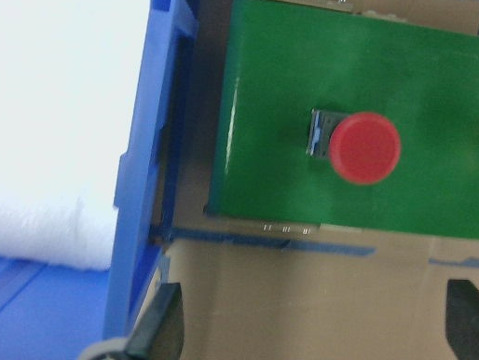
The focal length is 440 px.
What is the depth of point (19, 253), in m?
0.344
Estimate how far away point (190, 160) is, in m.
0.376
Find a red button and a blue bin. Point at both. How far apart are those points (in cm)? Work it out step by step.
Red button: at (364, 145), depth ≈ 27.1 cm
Blue bin: at (39, 311), depth ≈ 30.0 cm
Gap across the image ≈ 24.8 cm
Depth gap = 30.0 - 27.1 = 2.9 cm
Straight-line distance = √(gap across the image² + depth gap²) = √(24.8² + 2.9²) = 25.0 cm
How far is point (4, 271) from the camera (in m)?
0.335
